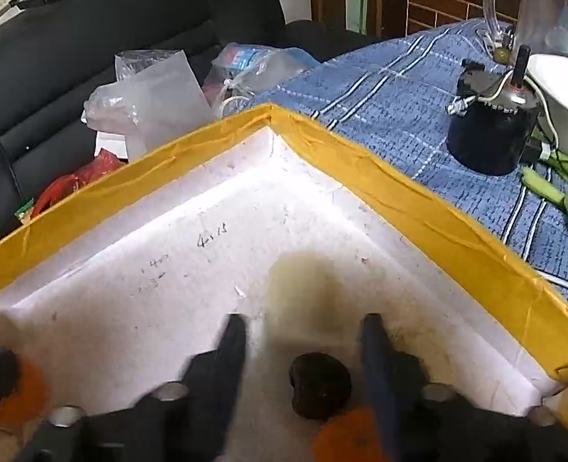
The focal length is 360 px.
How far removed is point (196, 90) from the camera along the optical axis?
1.700 feet

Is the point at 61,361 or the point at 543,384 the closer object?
the point at 543,384

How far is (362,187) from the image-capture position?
16.7 cm

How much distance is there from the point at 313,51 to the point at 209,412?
899 millimetres

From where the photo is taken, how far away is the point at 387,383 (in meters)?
0.081

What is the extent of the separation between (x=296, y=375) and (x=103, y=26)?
0.829 metres

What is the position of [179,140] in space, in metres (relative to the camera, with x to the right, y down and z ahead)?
(-0.053, -0.045, 0.173)

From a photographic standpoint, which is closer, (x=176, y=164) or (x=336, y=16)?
(x=176, y=164)

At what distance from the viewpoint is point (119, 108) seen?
43.0 cm

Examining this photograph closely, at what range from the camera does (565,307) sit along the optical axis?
10.0cm

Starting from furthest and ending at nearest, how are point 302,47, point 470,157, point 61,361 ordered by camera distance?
point 302,47 → point 470,157 → point 61,361

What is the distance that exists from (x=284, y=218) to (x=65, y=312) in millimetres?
123

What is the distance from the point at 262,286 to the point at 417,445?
105mm

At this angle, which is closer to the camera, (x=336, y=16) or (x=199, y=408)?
(x=199, y=408)

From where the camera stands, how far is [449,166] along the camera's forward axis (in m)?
0.207

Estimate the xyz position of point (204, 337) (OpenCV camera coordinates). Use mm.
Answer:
(-34, 45, 145)

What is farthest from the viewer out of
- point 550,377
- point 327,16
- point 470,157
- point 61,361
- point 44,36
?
point 327,16

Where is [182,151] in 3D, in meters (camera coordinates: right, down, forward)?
(-0.052, -0.041, 0.177)

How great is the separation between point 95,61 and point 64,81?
0.080m

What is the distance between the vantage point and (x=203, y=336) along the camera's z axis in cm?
14.6

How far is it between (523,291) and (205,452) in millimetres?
120

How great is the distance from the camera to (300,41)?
867 millimetres

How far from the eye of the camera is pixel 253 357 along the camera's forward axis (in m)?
0.139
